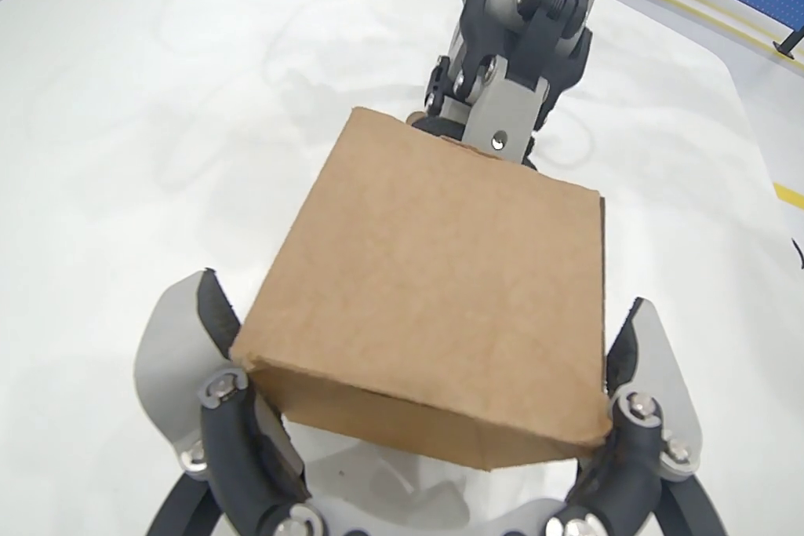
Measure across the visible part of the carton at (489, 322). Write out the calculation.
Physical size ≈ 8.3 cm
Opposite edges: (280, 246), (604, 365)
Apparent size = √((604 - 280)² + (365 - 246)²) = 345 px
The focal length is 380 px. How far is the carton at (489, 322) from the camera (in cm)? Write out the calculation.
Distance from the camera = focal length × physical size / apparent size = 380 × 8.3 / 345 = 9.1 cm
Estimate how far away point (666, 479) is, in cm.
7.6
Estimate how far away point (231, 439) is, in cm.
7.2
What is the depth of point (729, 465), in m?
0.182
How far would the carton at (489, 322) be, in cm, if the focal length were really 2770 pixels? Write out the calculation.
Distance from the camera = focal length × physical size / apparent size = 2770 × 8.3 / 345 = 66.6 cm
